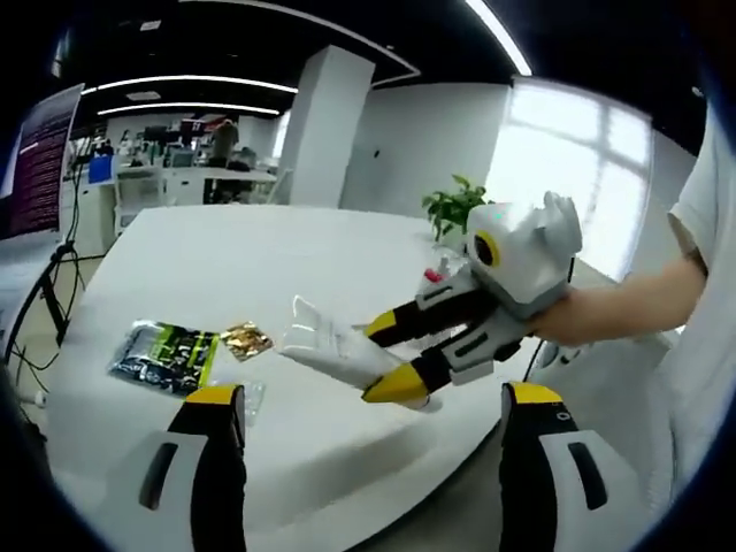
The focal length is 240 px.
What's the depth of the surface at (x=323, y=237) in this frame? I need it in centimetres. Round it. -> 82 centimetres
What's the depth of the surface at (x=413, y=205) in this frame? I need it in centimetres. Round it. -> 311 centimetres
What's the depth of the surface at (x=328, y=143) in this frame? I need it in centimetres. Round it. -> 273 centimetres
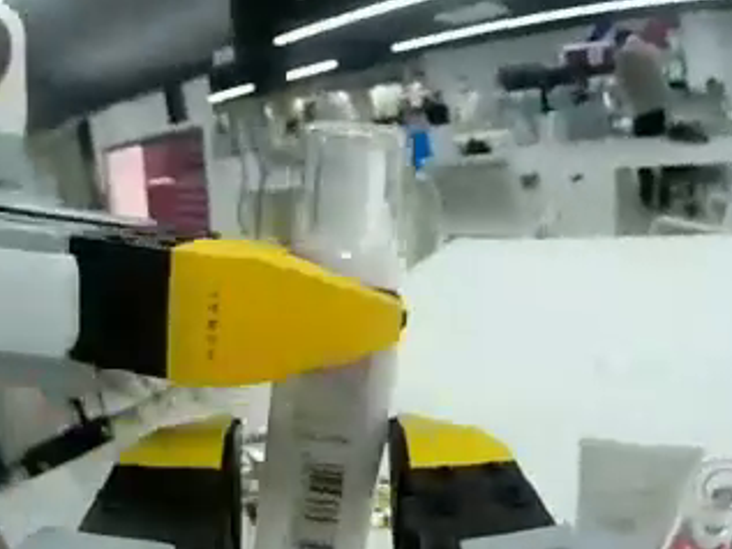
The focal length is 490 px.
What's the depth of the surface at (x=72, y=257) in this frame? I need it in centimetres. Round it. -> 8 centimetres
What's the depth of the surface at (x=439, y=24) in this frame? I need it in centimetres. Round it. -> 473 centimetres
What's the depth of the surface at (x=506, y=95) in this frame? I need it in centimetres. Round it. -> 488 centimetres
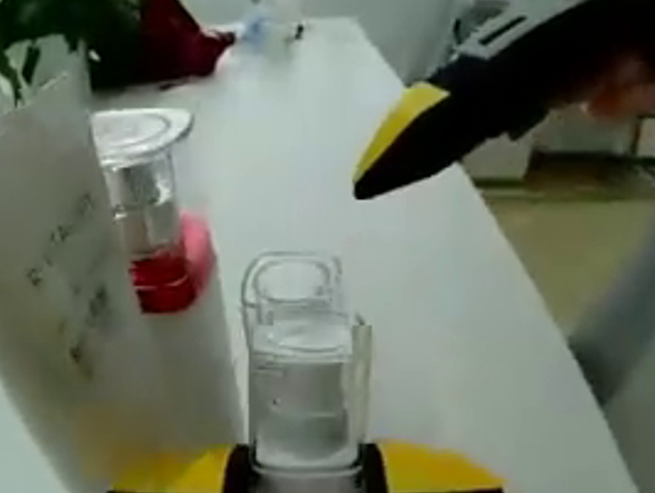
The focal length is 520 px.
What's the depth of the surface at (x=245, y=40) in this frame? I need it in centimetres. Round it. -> 121 centimetres
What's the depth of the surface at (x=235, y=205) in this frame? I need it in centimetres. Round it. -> 47 centimetres
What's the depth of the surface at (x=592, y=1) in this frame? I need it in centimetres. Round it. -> 17 centimetres
